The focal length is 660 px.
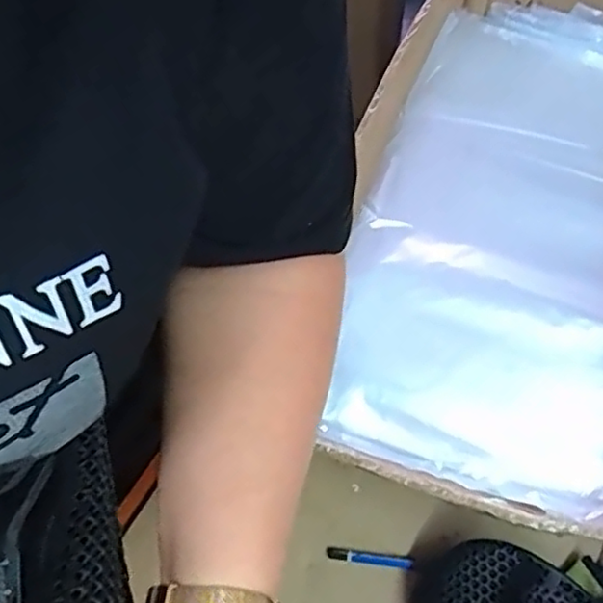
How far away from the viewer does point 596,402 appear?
483mm

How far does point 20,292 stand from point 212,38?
0.090m

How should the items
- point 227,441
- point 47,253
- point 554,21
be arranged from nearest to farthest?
point 47,253 → point 227,441 → point 554,21

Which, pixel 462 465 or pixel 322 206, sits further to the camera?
pixel 462 465

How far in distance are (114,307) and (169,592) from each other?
117mm

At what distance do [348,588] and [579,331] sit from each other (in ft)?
0.862

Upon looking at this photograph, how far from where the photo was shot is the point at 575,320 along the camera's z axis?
0.503m

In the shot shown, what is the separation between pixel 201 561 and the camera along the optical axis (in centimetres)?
26.2

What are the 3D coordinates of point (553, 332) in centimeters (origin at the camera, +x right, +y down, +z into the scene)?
(19.7, 2.5, 50.0)

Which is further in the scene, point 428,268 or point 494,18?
point 494,18

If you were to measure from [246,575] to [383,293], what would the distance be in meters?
0.308

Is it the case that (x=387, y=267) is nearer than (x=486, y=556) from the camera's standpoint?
No

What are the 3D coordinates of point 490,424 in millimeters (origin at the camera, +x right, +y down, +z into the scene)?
(144, 93, 495)

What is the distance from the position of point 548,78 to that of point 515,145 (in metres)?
0.089

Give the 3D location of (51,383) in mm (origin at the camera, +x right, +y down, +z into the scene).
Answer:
(-79, 26, 224)

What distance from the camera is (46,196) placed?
0.188 meters

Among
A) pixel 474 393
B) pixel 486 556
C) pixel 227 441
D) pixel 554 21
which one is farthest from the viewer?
pixel 554 21

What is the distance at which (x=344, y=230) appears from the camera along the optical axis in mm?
320

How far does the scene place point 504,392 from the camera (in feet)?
1.627

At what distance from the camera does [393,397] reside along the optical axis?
1.691 ft

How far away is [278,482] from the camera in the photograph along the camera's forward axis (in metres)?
0.279

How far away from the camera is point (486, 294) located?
1.703 ft

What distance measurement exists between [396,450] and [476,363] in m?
0.090
